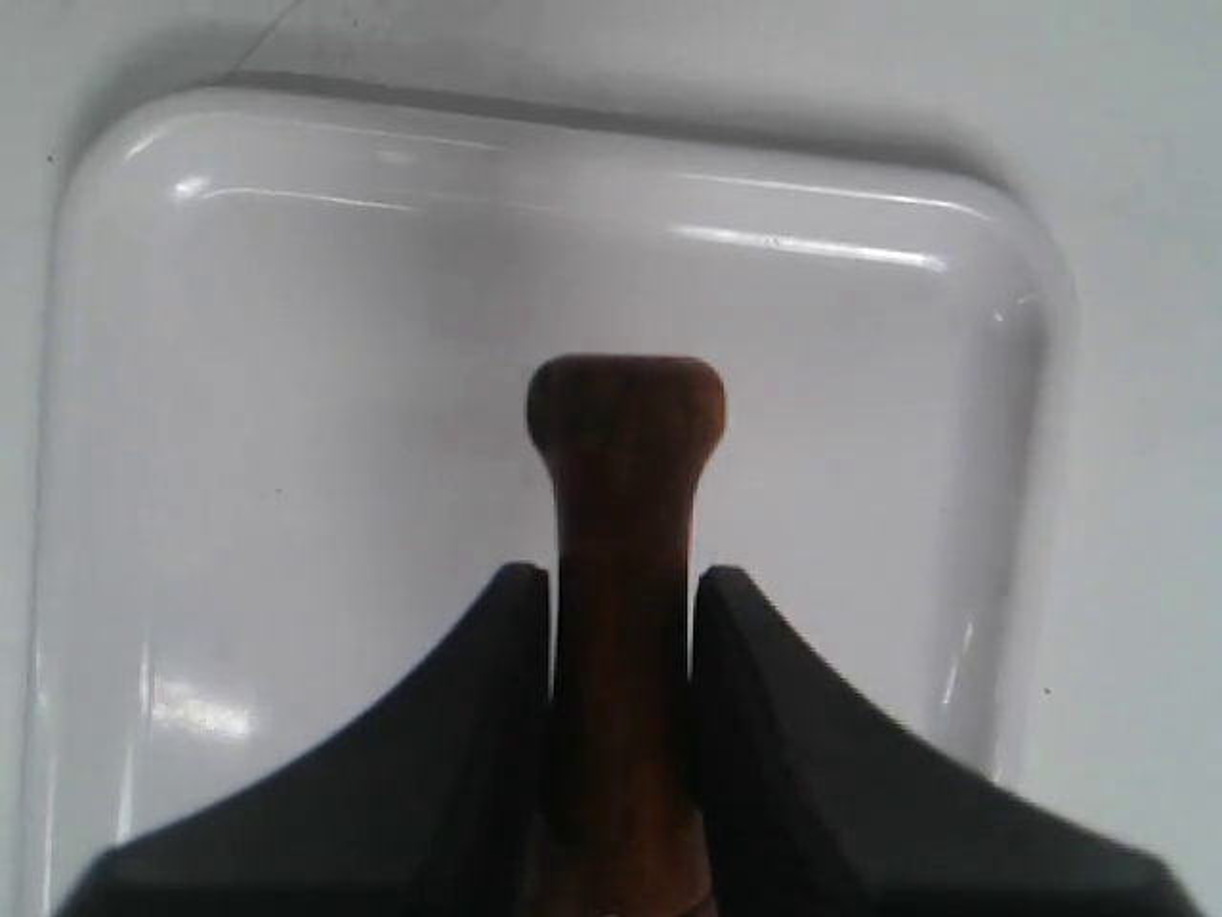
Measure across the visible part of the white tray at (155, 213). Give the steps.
Physical size ≈ 20.4 cm
Opposite edges: (41, 497), (1018, 535)
Size in the image = √((1018 - 41)² + (535 - 497)²) = 978 px
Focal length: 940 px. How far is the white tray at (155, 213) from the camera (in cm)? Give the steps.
Depth = focal length × physical size / size in the image = 940 × 20.4 / 978 = 19.6 cm
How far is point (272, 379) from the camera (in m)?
0.194
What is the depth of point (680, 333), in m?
0.196
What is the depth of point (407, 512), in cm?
19.8
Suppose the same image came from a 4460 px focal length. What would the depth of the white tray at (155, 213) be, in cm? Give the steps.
Depth = focal length × physical size / size in the image = 4460 × 20.4 / 978 = 93.0 cm
